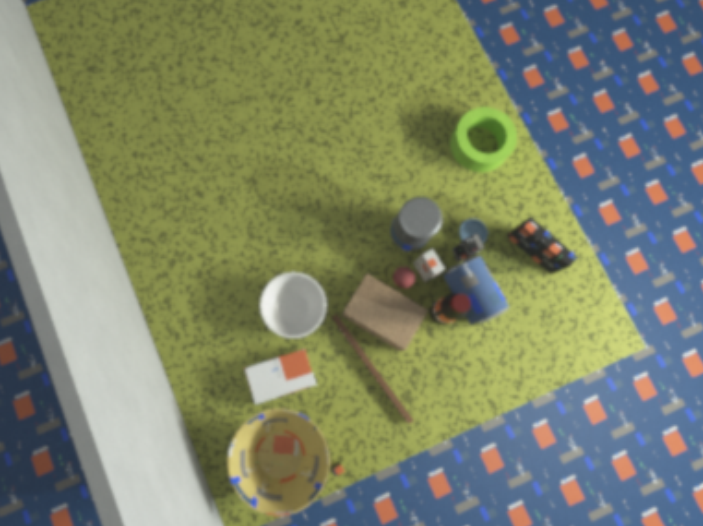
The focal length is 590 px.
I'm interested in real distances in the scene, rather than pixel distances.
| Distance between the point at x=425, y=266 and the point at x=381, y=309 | 11.0 centimeters |
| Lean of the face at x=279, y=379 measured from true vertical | 90 degrees |
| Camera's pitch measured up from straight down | 13 degrees |
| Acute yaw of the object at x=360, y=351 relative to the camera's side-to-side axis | 53 degrees |
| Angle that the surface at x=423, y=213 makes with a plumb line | 90 degrees |
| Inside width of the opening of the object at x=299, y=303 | 11.0 centimeters |
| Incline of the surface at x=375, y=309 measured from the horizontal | 0 degrees |
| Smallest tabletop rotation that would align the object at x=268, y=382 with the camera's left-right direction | 19 degrees |
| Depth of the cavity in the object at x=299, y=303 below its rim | 4.3 centimeters |
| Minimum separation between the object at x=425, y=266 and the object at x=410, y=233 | 1.9 centimeters |
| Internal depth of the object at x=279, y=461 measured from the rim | 7.8 centimeters |
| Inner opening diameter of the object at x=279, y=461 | 16.1 centimeters |
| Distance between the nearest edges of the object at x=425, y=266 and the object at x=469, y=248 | 5.2 centimeters |
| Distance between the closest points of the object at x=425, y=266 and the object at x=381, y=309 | 5.4 centimeters |
